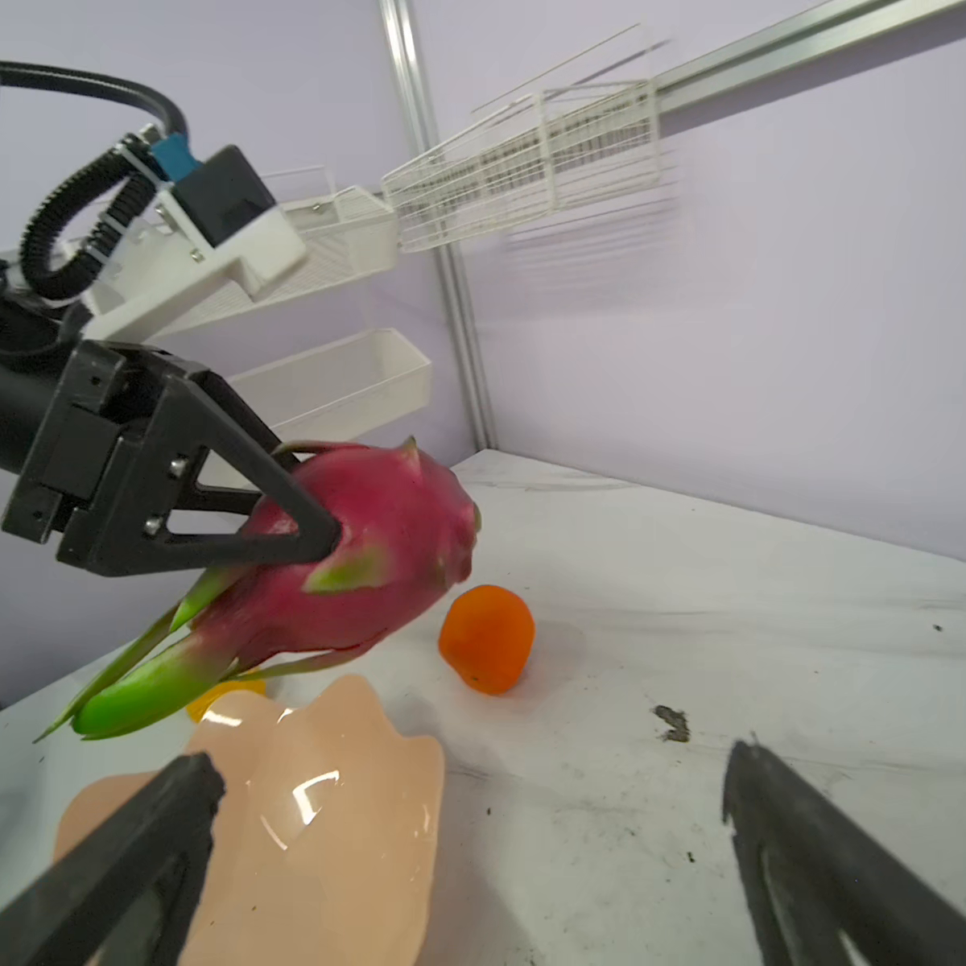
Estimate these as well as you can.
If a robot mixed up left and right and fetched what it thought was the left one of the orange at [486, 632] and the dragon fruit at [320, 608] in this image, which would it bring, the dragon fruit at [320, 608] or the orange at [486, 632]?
the orange
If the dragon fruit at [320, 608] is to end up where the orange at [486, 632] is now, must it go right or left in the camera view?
right
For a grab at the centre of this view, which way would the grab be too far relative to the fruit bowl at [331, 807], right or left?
right
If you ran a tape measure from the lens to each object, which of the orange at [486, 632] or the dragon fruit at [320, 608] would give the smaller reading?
the dragon fruit
